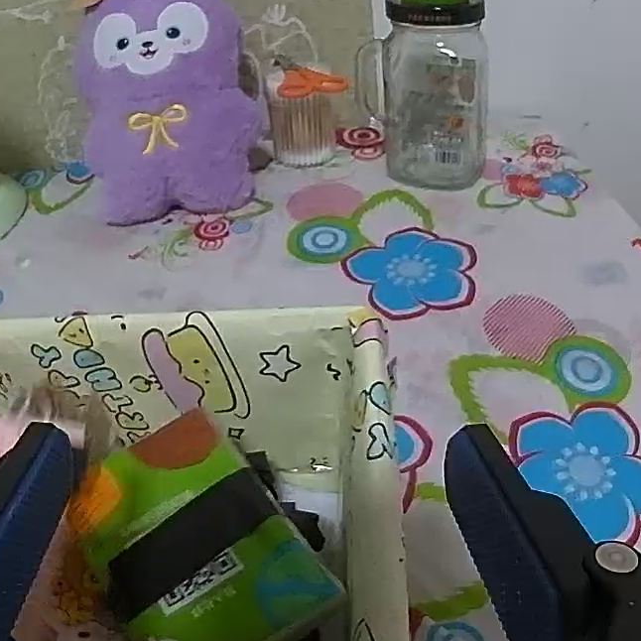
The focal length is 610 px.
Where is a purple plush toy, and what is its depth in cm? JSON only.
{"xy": [164, 91], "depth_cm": 42.6}
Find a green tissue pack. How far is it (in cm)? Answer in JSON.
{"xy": [203, 548], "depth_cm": 14.5}
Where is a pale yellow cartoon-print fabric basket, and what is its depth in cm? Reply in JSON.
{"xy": [372, 488], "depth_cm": 14.4}
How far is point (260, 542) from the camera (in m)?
0.146
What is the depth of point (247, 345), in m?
0.204
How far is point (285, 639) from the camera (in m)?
0.132
